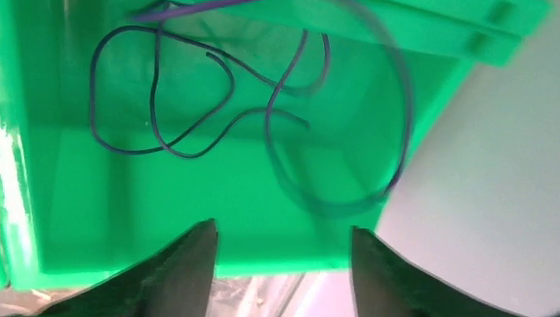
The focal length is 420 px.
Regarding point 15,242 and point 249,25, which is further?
point 249,25

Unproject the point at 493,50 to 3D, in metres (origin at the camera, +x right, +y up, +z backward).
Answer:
(0.063, 0.032, -0.124)

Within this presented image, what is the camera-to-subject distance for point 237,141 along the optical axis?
222 mm

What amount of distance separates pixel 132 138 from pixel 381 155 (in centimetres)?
12.2

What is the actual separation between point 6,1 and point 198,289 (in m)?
0.082

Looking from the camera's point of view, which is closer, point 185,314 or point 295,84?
point 185,314

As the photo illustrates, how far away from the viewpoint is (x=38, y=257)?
0.137m

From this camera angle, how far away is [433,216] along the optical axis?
227mm

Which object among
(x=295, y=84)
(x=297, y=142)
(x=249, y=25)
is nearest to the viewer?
(x=249, y=25)

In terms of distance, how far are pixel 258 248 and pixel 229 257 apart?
0.013m

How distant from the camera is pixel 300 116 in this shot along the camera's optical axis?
0.228m

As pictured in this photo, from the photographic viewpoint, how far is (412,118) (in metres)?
0.195

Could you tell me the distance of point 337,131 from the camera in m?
0.236

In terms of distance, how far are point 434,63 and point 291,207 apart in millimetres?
90

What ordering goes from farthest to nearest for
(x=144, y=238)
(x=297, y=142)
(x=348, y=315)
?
(x=348, y=315), (x=297, y=142), (x=144, y=238)

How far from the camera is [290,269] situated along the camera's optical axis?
18.2cm

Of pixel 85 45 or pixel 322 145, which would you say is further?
pixel 322 145

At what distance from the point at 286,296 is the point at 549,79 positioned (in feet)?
0.857

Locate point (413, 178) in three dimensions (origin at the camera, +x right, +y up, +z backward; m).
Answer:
(0.078, -0.012, -0.243)

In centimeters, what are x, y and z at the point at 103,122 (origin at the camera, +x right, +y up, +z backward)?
(-8.2, 1.7, -20.0)

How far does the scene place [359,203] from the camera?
218 mm

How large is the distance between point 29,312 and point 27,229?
19.8 centimetres

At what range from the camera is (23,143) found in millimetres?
107
